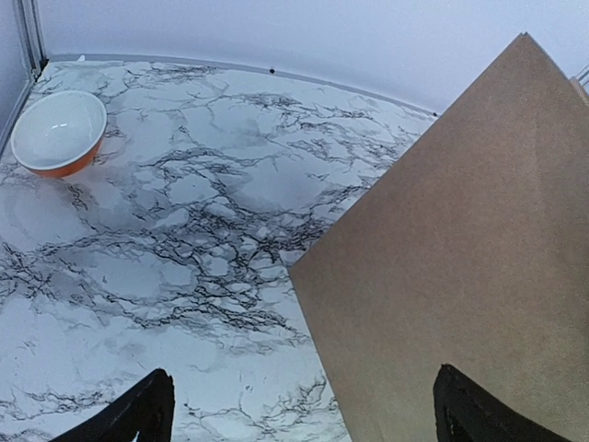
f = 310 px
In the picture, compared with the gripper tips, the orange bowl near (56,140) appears higher.
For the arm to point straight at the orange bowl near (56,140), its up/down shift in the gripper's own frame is 0.063 m up.
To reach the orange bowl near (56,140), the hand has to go left.
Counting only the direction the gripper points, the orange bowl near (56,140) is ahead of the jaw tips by 0.237 m.
